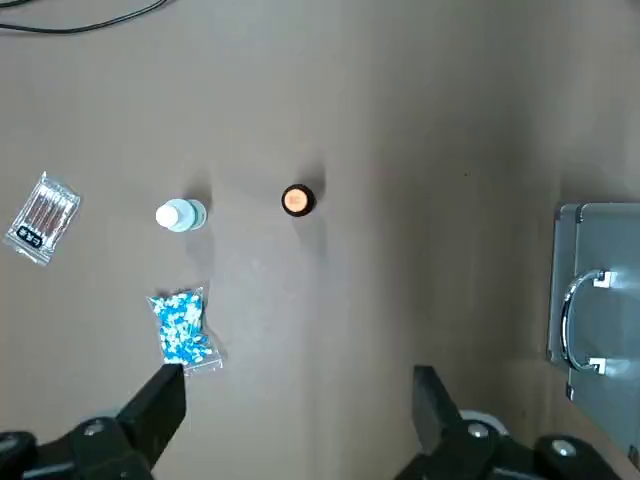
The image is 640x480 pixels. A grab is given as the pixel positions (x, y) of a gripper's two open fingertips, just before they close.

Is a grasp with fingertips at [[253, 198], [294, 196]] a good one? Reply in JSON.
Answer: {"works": false, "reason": "finger_hits_object"}

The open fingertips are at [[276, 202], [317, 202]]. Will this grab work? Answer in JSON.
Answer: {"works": true}

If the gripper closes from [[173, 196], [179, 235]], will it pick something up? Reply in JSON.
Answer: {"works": true}

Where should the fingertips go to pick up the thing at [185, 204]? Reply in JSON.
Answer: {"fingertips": [[172, 183], [182, 247]]}

